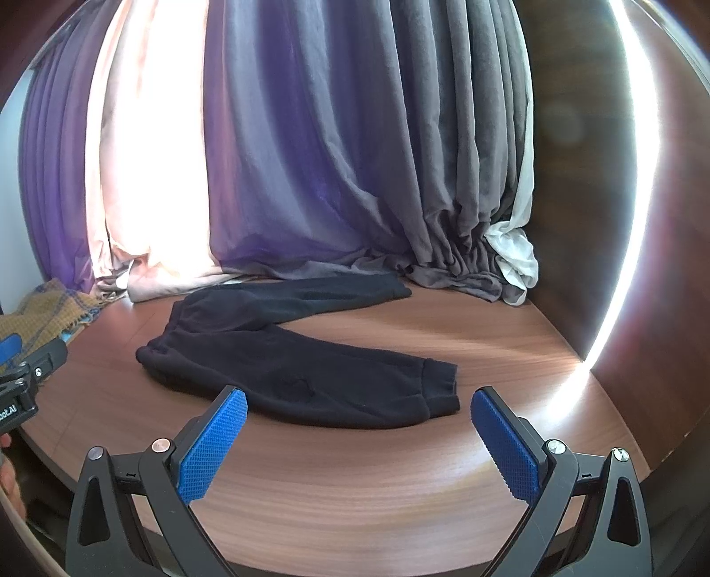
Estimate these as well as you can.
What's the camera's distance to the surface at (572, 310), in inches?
Depth: 16.0 inches.
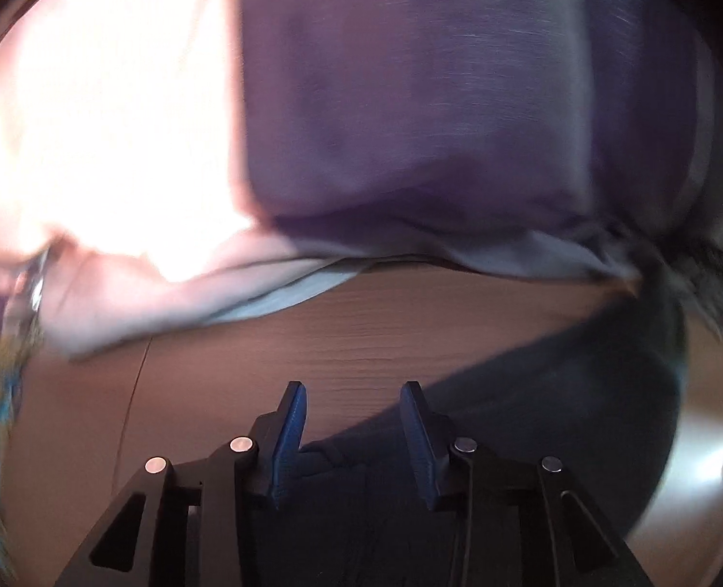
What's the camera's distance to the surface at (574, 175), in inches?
Depth: 7.2 inches.
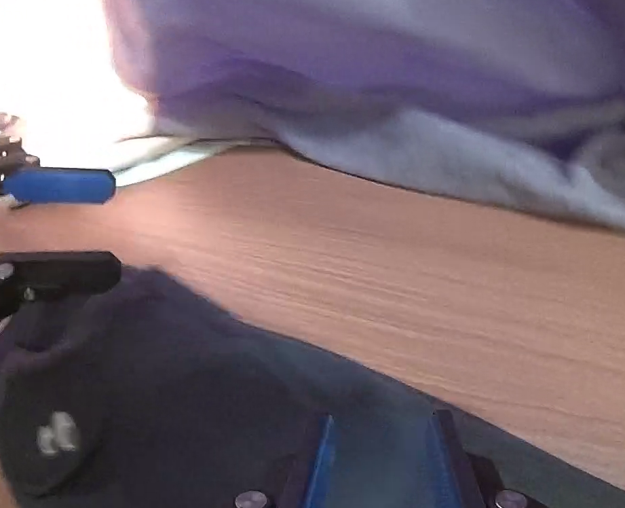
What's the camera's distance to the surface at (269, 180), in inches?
Depth: 12.3 inches.
